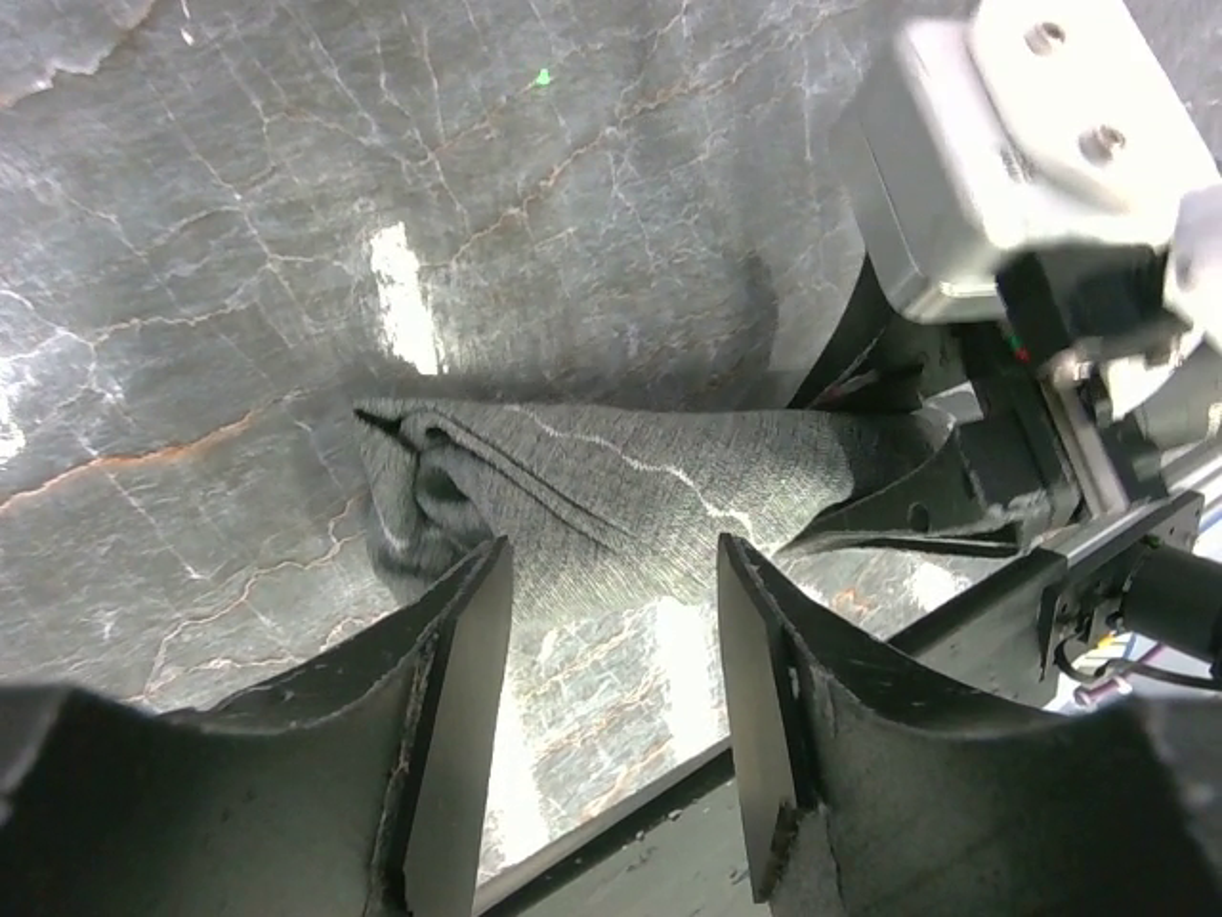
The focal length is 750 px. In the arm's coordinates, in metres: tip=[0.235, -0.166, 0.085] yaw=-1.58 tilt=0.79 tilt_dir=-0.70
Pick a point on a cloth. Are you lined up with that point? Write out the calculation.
Cloth: pixel (613, 501)
Going straight down, the gripper lands at: (519, 494)
Error right in the picture ≈ 0.021 m
Error up in the picture ≈ -0.003 m
Picture right, in the arm's axes = (cos(yaw), sin(yaw)) = (cos(-1.58), sin(-1.58)) = (-0.009, -1.000)
Picture up, in the arm's axes = (-sin(yaw), cos(yaw)) = (1.000, -0.009)
Move = error right * picture right + error up * picture up = 0.021 * (-0.009, -1.000) + (-0.003) * (1.000, -0.009) = (-0.003, -0.021) m
New position = tip + move = (0.235, -0.166) + (-0.003, -0.021) = (0.232, -0.187) m
Distance to move = sqrt((-0.003)^2 + (-0.021)^2) = 0.021 m
Lined up (within 0.02 m)? 0.021 >= 0.02, so no
